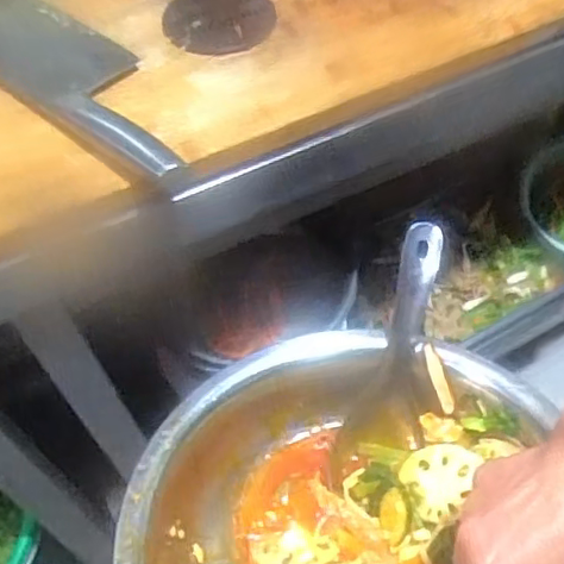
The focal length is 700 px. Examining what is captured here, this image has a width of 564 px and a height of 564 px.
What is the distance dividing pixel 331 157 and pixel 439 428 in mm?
226

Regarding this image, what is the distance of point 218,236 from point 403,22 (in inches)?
9.29

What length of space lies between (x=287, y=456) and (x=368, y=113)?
267 mm

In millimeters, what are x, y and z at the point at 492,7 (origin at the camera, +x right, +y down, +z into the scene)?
(181, -236, 585)

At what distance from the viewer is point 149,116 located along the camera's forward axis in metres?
0.53

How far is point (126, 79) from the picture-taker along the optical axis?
0.55 meters

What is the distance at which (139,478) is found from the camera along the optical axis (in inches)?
16.83

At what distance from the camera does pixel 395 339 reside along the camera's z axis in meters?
0.50

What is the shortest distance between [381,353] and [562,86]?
13.24 inches

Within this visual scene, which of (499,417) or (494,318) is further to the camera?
(494,318)

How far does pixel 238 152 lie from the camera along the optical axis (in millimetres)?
513

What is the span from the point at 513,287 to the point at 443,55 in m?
0.59

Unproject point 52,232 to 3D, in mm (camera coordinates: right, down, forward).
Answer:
(-150, -33, 479)

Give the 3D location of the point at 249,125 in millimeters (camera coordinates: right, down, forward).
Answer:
(-23, -114, 515)

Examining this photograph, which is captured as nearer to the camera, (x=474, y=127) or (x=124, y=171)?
(x=124, y=171)

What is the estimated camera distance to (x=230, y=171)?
519 millimetres

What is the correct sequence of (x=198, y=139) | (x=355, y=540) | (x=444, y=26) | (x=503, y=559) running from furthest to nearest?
(x=444, y=26)
(x=198, y=139)
(x=355, y=540)
(x=503, y=559)

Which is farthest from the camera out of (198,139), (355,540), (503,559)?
(198,139)

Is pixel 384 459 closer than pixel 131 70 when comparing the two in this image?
Yes

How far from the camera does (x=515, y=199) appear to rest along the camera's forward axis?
119.8 cm

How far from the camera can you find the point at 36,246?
48.3 cm

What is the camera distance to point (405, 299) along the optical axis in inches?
19.29

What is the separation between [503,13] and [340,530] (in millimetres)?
435
